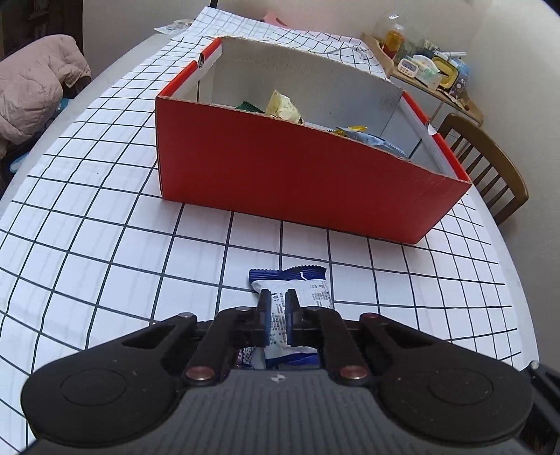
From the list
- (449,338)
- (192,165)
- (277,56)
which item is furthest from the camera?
(277,56)

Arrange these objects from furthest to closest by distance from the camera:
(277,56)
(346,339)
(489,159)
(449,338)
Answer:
(489,159) → (277,56) → (449,338) → (346,339)

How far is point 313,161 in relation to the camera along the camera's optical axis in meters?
0.185

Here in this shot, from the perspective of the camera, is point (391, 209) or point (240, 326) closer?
point (240, 326)

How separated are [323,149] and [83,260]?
0.688 ft

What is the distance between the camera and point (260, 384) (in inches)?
2.17

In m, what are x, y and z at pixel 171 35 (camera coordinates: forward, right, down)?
(0.554, -0.308, -0.574)

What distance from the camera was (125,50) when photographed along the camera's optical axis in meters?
0.796

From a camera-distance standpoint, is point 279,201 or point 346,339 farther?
point 279,201

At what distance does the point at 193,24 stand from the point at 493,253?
99.2cm

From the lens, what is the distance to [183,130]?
16.5 centimetres

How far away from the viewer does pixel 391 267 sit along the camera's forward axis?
25.1 cm

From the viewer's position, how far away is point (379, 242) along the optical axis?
26.7 cm

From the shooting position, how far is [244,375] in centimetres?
5.8

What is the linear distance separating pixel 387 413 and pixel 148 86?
0.477 m

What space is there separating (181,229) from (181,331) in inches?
5.88

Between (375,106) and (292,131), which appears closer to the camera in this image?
(292,131)

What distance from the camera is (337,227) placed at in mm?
256

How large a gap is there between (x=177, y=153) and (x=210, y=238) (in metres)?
0.076

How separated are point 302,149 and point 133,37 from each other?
45.55 inches

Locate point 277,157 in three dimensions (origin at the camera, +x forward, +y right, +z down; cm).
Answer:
(18.4, 0.0, -5.4)

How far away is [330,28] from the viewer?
2.785 ft

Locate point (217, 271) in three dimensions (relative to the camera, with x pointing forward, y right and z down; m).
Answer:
(0.204, -0.048, 0.030)
